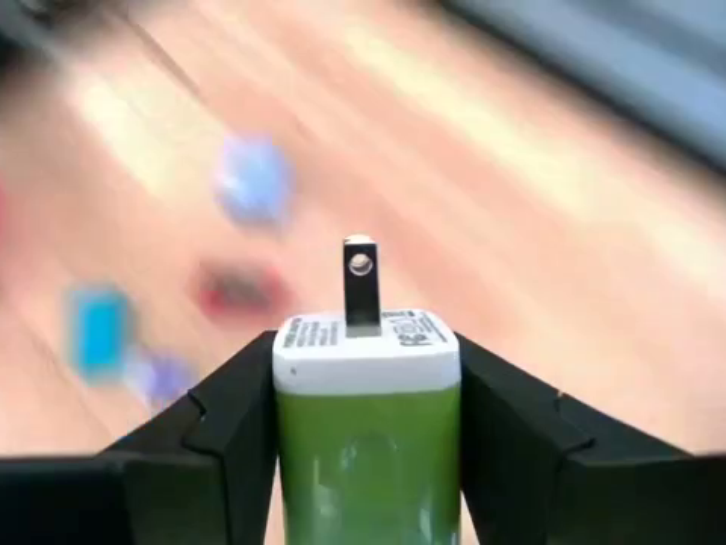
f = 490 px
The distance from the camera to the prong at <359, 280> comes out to 3.7 in.
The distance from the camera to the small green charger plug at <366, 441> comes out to 3.2 in.
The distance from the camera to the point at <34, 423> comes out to 13.5 in.
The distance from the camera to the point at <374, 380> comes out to 3.1 in.
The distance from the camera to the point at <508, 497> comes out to 3.0 in.
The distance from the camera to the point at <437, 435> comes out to 3.2 in.
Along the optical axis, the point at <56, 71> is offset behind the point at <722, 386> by 4.5 in.
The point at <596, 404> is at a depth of 14.0 in.
